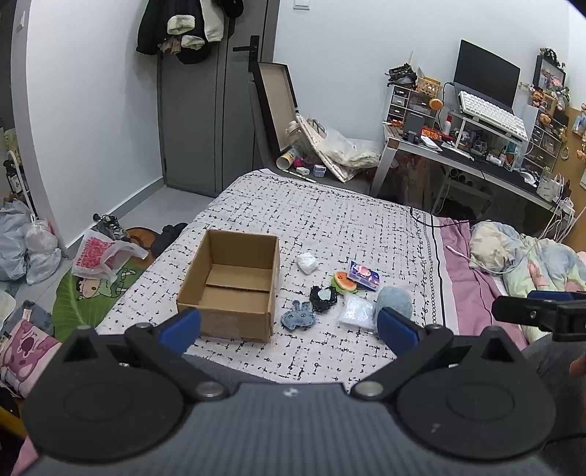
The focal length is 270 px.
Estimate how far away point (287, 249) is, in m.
0.673
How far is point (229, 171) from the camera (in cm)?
163.4
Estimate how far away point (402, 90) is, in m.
0.966
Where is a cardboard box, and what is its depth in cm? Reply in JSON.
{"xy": [230, 281], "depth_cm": 56.9}
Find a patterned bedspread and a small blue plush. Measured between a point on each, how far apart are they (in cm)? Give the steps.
Patterned bedspread: at (338, 225), depth: about 77.3 cm
Small blue plush: at (302, 316), depth: about 49.9 cm
Offset across the image: about 22.2 cm
Depth offset = 77.3 - 49.9 = 27.4 cm
Distance = sqrt(offset across the image^2 + depth offset^2) = sqrt(22.2^2 + 27.4^2) = 35.3 cm
